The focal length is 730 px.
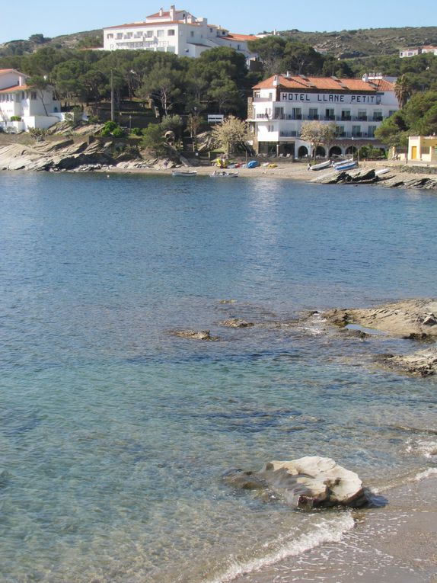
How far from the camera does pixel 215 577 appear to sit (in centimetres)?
950

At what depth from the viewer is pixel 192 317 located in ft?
75.8

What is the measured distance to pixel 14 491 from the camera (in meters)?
11.8

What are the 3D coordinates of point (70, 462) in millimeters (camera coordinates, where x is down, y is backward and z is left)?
(3009, -12797, 2601)

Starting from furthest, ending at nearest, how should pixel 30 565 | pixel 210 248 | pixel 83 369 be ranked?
1. pixel 210 248
2. pixel 83 369
3. pixel 30 565

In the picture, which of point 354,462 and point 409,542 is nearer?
point 409,542

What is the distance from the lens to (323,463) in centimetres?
1165

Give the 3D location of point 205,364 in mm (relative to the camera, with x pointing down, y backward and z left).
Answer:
(1834, -18281, 315)

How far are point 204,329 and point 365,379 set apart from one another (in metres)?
5.98

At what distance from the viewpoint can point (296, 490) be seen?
37.1 feet

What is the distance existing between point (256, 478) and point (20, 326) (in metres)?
11.9

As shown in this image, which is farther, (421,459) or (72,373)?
(72,373)

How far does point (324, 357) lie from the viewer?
18.8 m

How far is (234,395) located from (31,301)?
1164 cm

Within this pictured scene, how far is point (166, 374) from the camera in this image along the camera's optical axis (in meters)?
17.6

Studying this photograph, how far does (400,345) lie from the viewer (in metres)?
20.0

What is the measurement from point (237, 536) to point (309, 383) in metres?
6.73

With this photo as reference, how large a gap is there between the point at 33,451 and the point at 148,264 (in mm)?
20720

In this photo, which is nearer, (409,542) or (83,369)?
(409,542)

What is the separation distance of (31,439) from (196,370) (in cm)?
512

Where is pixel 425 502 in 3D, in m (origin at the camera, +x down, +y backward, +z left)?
(3.23, -11.16, -3.18)

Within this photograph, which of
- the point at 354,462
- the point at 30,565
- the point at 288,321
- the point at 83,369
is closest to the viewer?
the point at 30,565

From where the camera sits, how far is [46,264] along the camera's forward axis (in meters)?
33.5
